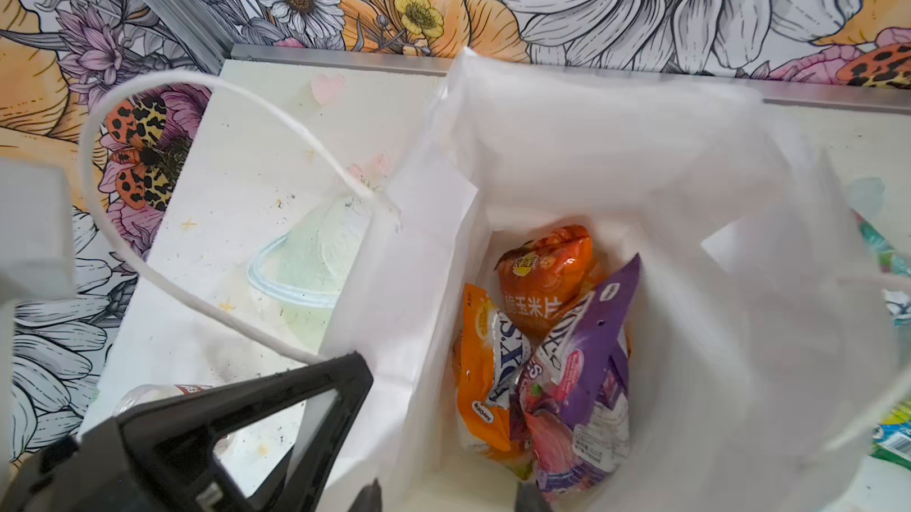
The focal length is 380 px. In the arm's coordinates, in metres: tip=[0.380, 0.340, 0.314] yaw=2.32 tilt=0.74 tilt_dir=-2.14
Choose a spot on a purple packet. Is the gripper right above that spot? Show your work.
Purple packet: at (576, 374)
Where the gripper would land: (500, 432)
Gap right in the picture ≈ 0.051 m
Gap up in the picture ≈ 0.036 m
Picture right, in the arm's axes = (cos(yaw), sin(yaw)) = (cos(2.32), sin(2.32)) = (-0.681, 0.732)
Picture up, in the arm's axes = (-sin(yaw), cos(yaw)) = (-0.732, -0.681)
Move = gap right × picture right + gap up × picture up = 0.051 × (-0.681, 0.732) + 0.036 × (-0.732, -0.681) = (-0.061, 0.013) m
Target = tip + move = (0.380, 0.340) + (-0.061, 0.013) = (0.319, 0.353) m
Distance to move = √((-0.061)² + 0.013²) = 0.062 m
Lined up (within 0.02 m)? 0.062 ≥ 0.02, so no
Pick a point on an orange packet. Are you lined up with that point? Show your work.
Orange packet: at (550, 272)
Where the gripper would land: (500, 432)
Gap right in the picture ≈ 0.041 m
Gap up in the picture ≈ 0.105 m
Picture right, in the arm's axes = (cos(yaw), sin(yaw)) = (cos(2.32), sin(2.32)) = (-0.681, 0.732)
Picture up, in the arm's axes = (-sin(yaw), cos(yaw)) = (-0.732, -0.681)
Move = gap right × picture right + gap up × picture up = 0.041 × (-0.681, 0.732) + 0.105 × (-0.732, -0.681) = (-0.105, -0.041) m
Target = tip + move = (0.380, 0.340) + (-0.105, -0.041) = (0.275, 0.299) m
Distance to move = √((-0.105)² + (-0.041)²) = 0.113 m
Lined up (within 0.02 m)? 0.113 ≥ 0.02, so no
